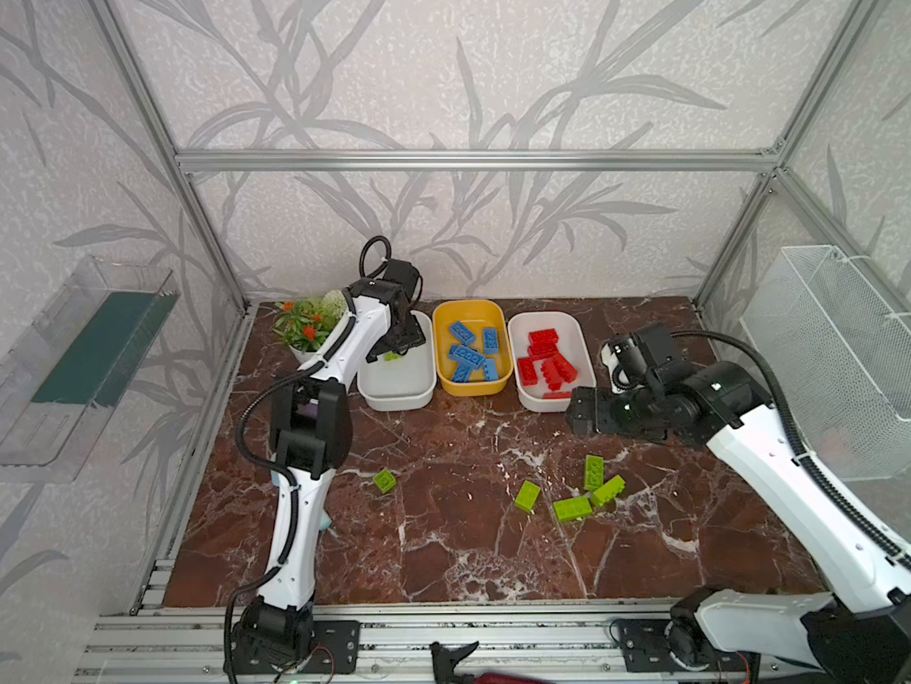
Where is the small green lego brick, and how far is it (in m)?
(529, 494), 0.901 m
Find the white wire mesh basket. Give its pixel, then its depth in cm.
(879, 408), 62.2 cm
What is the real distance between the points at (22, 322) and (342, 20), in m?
0.66
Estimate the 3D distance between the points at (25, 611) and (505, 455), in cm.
76.2
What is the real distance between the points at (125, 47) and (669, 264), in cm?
118.3
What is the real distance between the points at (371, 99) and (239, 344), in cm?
64.7
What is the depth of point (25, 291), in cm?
65.2
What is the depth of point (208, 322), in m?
1.14
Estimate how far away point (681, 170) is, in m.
1.01
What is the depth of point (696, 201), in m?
1.06
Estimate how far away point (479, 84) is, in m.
0.87
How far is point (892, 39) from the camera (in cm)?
74.2
